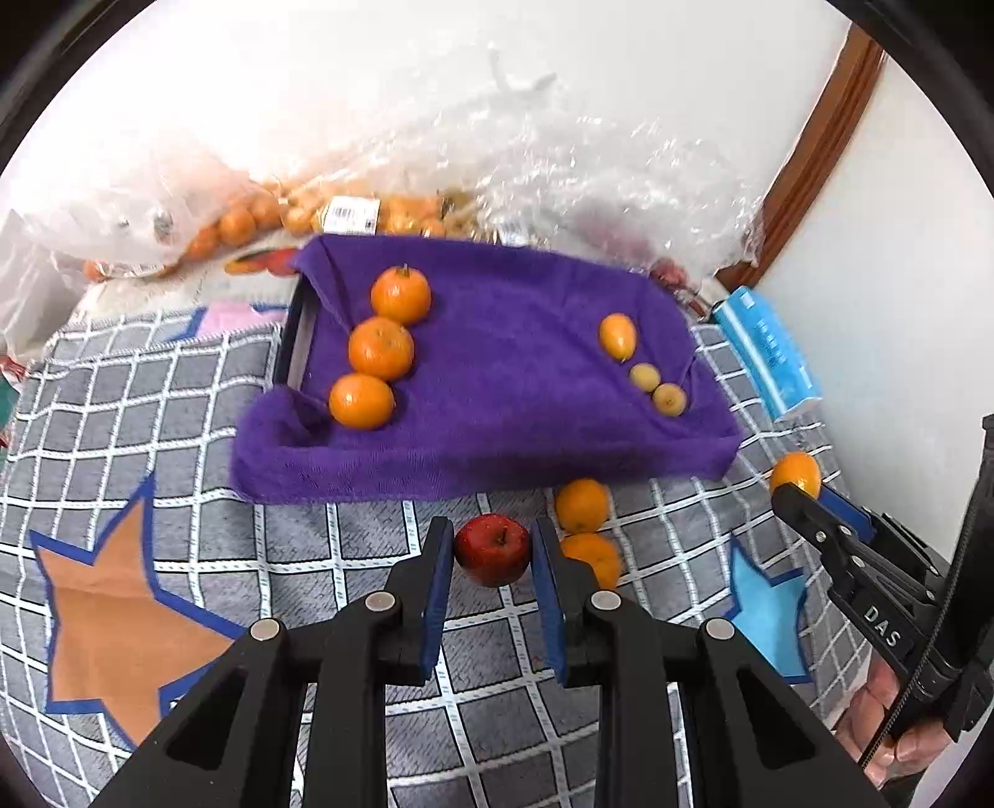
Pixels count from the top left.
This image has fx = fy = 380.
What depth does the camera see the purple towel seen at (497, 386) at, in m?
0.258 meters
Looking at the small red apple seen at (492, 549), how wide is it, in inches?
0.9 inches
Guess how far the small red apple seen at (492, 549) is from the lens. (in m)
0.108 meters
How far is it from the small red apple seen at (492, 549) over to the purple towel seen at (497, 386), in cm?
16.4 centimeters
